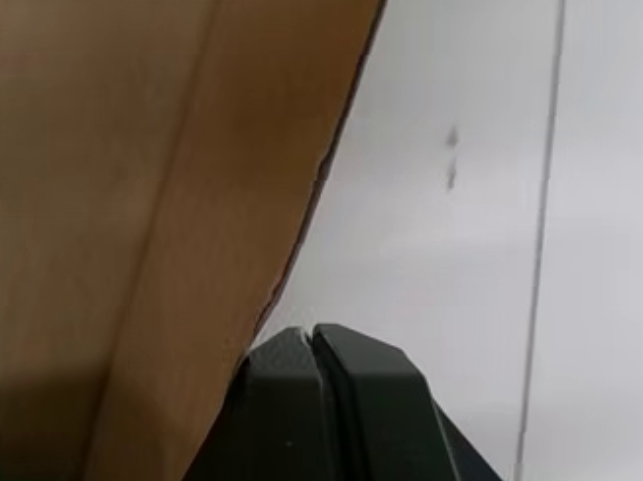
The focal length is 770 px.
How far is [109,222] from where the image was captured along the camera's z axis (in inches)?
4.63

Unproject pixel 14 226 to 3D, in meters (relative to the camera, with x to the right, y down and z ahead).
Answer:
(-0.046, -0.002, 0.113)

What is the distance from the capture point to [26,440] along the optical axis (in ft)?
0.380

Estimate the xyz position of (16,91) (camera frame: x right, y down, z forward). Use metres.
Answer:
(-0.045, -0.022, 0.111)

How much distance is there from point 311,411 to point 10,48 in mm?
73

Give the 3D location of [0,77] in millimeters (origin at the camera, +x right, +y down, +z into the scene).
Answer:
(-47, -24, 110)

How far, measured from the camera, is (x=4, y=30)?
0.357ft

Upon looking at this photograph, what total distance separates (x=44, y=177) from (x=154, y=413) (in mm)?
39

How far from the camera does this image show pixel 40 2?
4.32 inches

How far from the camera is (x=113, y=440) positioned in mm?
114

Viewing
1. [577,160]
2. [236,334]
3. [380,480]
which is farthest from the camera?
[577,160]

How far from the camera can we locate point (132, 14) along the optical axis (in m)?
0.115

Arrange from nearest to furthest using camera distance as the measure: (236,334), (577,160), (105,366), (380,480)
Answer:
(380,480)
(236,334)
(105,366)
(577,160)

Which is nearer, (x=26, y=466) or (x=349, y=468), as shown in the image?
(x=349, y=468)

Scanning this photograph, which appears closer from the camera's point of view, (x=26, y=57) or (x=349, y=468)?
(x=349, y=468)

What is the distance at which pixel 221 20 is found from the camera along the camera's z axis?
119 millimetres

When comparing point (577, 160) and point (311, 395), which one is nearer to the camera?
point (311, 395)

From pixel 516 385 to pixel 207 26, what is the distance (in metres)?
0.095

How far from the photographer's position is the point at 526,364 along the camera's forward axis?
0.528ft

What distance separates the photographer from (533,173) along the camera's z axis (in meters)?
0.152

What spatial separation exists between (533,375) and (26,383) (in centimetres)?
10.1

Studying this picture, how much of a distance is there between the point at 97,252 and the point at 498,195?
0.248 ft
